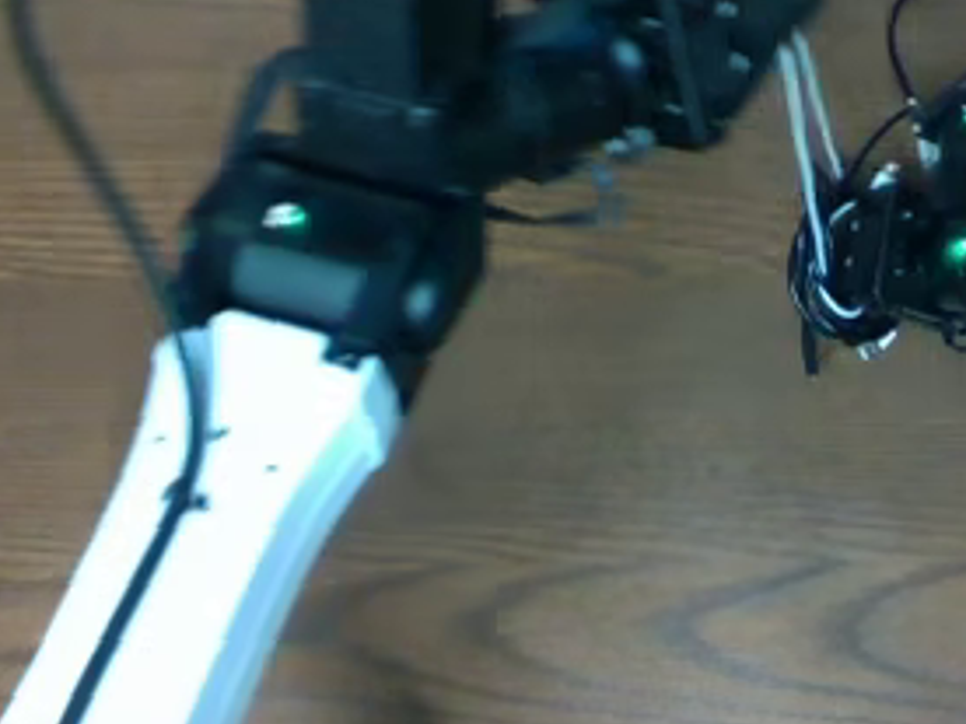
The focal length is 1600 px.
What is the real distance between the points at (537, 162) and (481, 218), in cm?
5.4
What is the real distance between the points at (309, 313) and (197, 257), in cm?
4.1
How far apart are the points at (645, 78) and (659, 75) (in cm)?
0.6
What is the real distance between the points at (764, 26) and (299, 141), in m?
0.20
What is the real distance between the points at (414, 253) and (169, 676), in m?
0.14
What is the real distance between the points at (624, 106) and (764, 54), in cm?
7.3
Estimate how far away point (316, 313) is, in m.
0.48
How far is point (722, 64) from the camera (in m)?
0.60
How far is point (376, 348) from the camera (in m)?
0.48
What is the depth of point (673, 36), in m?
0.56
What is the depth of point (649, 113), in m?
0.59
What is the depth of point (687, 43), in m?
0.56
